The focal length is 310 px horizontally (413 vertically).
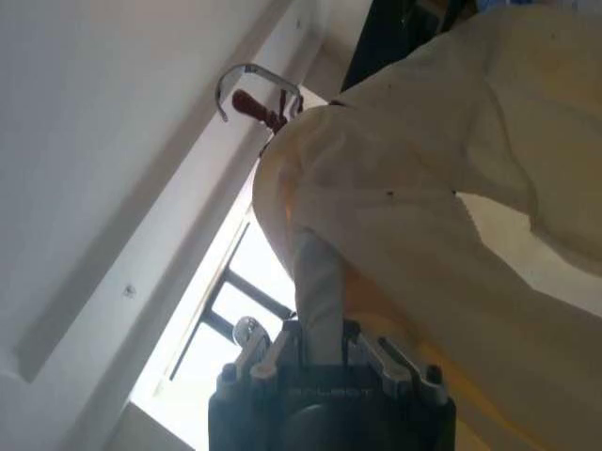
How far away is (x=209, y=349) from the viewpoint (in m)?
4.398

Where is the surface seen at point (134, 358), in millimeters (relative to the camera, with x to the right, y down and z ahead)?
(-1693, 968, 3009)

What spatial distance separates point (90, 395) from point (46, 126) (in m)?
1.927

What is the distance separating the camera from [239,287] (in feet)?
15.918

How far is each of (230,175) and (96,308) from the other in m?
1.995

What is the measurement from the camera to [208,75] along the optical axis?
300.6 centimetres

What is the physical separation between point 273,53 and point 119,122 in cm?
234.0

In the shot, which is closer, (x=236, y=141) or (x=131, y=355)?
(x=131, y=355)

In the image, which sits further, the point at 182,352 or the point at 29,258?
the point at 182,352

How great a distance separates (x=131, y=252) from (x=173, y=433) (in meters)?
1.429

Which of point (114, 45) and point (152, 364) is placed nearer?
point (114, 45)

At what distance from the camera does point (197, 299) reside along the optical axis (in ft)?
12.751

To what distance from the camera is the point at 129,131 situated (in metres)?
2.244

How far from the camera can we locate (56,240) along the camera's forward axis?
6.395 feet

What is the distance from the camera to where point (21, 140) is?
1556mm

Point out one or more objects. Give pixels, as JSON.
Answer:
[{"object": "clothes", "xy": [423, 207]}, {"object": "hook", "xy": [268, 75]}]

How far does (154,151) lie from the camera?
260.0 cm

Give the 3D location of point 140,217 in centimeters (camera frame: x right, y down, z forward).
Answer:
(-135.7, -6.9, 251.5)
